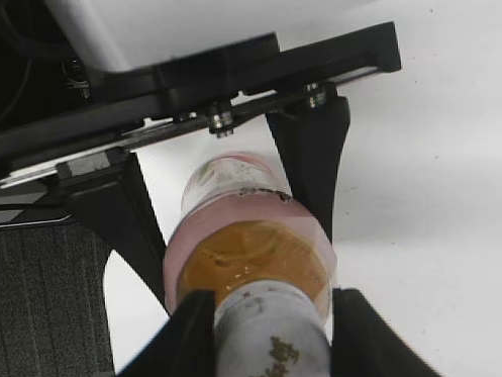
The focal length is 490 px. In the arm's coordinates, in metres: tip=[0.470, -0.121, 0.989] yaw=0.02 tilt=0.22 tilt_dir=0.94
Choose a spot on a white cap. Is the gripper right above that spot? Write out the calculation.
White cap: pixel (271, 364)
Spot straight below the gripper: (275, 327)
Error right in the picture ≈ -0.002 m
Error up in the picture ≈ -0.006 m
Picture right, in the arm's axes = (cos(yaw), sin(yaw)) = (cos(0.02), sin(0.02)) = (1.000, 0.020)
Picture up, in the arm's axes = (-sin(yaw), cos(yaw)) = (-0.020, 1.000)
Move = error right × picture right + error up × picture up = -0.002 × (1.000, 0.020) + (-0.006) × (-0.020, 1.000) = (-0.002, -0.006) m
New position = tip + move = (0.470, -0.121) + (-0.002, -0.006) = (0.468, -0.127) m
Length of the move = √((-0.002)² + (-0.006)²) = 0.006 m
Lined up (within 0.02 m)? 0.006 < 0.02, so yes
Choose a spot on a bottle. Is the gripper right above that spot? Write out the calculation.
Bottle: pixel (247, 243)
Spot straight below the gripper: (275, 327)
Error right in the picture ≈ -0.003 m
Error up in the picture ≈ 0.011 m
Picture right, in the arm's axes = (cos(yaw), sin(yaw)) = (cos(0.02), sin(0.02)) = (1.000, 0.020)
Picture up, in the arm's axes = (-sin(yaw), cos(yaw)) = (-0.020, 1.000)
Move = error right × picture right + error up × picture up = -0.003 × (1.000, 0.020) + 0.011 × (-0.020, 1.000) = (-0.003, 0.011) m
New position = tip + move = (0.470, -0.121) + (-0.003, 0.011) = (0.467, -0.110) m
Length of the move = √((-0.003)² + 0.011²) = 0.011 m
Lined up (within 0.02 m)? 0.011 < 0.02, so yes
